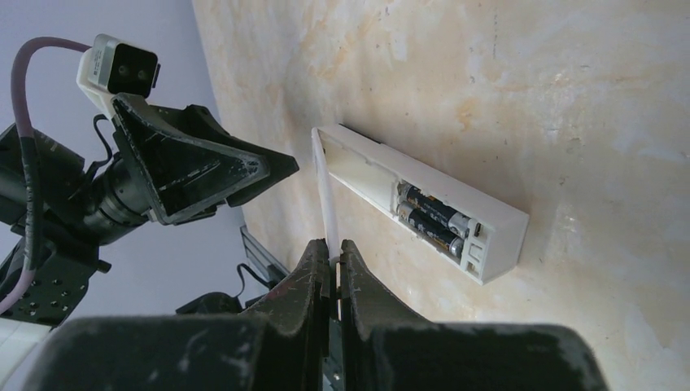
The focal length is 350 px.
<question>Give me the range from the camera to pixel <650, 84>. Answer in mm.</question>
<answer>98 millimeters</answer>
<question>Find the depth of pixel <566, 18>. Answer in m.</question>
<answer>0.112 meters</answer>
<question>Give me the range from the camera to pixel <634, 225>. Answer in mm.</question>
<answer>111 millimeters</answer>
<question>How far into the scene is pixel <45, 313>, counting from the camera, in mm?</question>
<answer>304 millimeters</answer>
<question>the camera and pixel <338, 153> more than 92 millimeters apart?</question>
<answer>yes</answer>
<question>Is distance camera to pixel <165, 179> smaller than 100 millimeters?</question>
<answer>no</answer>
